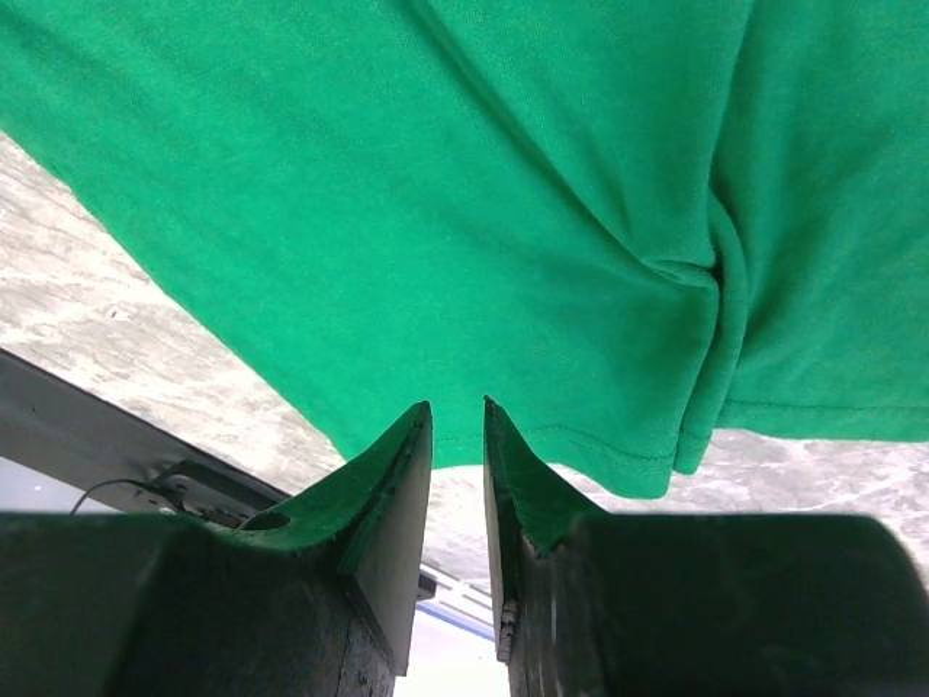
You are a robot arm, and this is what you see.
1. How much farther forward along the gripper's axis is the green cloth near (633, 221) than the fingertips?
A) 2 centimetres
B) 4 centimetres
B
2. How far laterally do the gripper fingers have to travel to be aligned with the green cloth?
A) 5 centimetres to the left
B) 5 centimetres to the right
B
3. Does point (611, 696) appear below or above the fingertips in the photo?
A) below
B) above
A
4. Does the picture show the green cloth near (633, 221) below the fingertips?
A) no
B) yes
A
